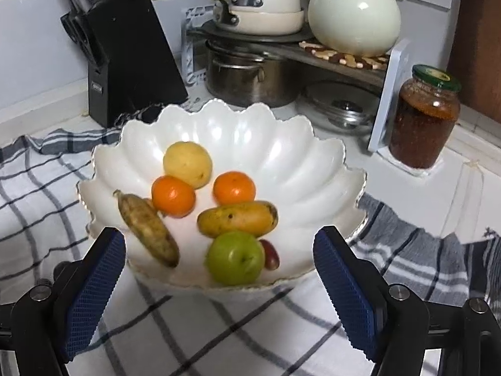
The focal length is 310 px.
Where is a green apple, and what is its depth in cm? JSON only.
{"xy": [234, 257], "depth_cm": 23.3}
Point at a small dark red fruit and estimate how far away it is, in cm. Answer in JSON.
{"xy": [270, 254], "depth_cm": 26.3}
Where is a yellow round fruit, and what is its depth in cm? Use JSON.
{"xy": [187, 164], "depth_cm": 33.1}
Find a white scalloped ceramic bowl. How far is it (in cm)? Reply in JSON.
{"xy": [264, 135], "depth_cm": 40.5}
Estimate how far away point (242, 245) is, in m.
0.238
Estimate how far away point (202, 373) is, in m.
0.190
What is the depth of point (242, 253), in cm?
23.4
